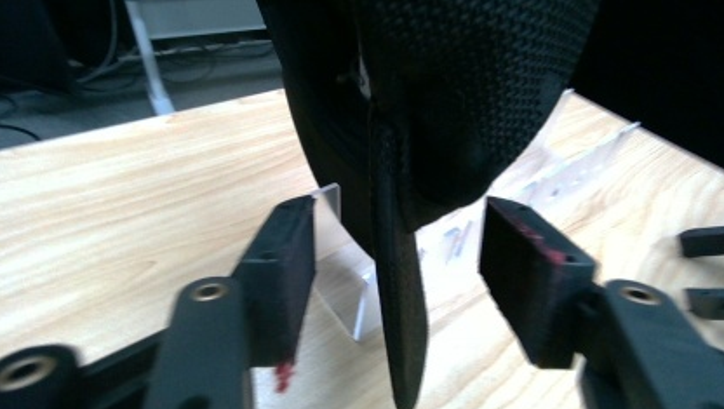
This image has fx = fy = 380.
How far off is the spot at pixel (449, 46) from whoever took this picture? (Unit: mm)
70 mm
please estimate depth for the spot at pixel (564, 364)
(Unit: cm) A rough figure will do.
8 cm
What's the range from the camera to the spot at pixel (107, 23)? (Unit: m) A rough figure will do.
1.46 m
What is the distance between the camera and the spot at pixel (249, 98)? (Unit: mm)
406 mm
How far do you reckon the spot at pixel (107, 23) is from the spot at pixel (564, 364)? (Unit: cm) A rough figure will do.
187 cm
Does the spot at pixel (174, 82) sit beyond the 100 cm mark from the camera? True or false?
True
